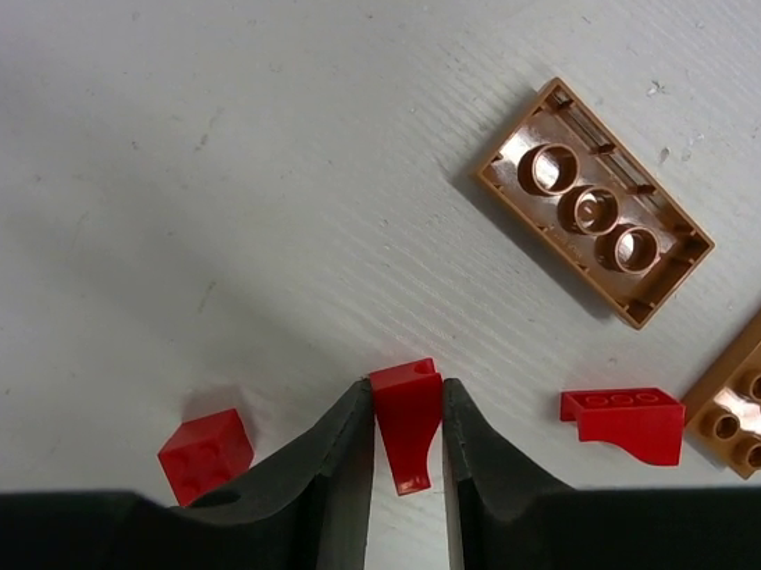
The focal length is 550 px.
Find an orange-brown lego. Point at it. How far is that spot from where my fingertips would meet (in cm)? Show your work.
Where the fingertips would meet: at (409, 392), depth ≈ 14.9 cm
Orange-brown lego: at (559, 171), depth ≈ 14.4 cm
Ahead = object depth − fingertip depth = 14.4 − 14.9 = -0.5 cm
Right of the fingertips ≈ 4.0 cm
Down from the fingertips ≈ -5.8 cm
Straight-line distance = √(ahead² + right² + down²) = √((-0.5)² + 4.0² + (-5.8)²) = 7.1 cm
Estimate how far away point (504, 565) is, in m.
0.049
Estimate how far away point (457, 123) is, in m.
0.145
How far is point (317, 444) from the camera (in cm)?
9.8
